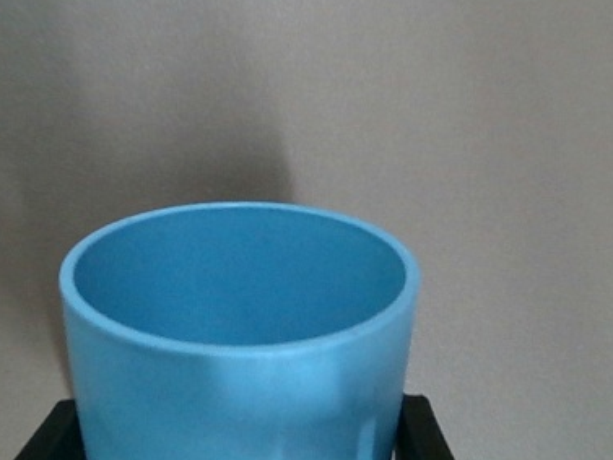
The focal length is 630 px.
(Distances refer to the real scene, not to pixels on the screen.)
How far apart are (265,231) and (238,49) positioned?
0.211 ft

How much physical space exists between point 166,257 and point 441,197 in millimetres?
95

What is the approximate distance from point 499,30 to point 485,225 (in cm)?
6.6

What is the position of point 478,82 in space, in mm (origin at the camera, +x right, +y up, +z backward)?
(57, 50, -210)

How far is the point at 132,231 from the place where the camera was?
15.8 centimetres

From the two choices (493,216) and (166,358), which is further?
(493,216)

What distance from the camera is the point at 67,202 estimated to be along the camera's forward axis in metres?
0.19

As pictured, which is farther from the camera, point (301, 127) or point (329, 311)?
point (301, 127)

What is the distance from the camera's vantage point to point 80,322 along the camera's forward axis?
118mm

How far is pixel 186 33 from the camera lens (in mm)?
193

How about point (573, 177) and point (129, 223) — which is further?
point (573, 177)

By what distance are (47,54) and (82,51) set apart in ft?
0.03

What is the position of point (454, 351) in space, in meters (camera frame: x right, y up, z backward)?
(0.049, -0.041, -0.215)

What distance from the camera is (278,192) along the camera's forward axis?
7.98 inches

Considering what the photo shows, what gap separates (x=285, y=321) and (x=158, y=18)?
101mm

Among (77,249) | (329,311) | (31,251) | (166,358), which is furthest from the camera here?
(31,251)

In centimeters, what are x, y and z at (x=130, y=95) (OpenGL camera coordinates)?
(-5.5, 4.2, -19.1)

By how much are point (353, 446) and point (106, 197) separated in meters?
0.11

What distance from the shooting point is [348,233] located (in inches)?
6.35

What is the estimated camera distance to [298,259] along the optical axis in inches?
6.72

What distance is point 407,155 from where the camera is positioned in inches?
8.12

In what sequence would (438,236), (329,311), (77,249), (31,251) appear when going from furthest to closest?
(438,236) > (31,251) > (329,311) > (77,249)

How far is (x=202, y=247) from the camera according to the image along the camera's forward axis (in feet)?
0.56
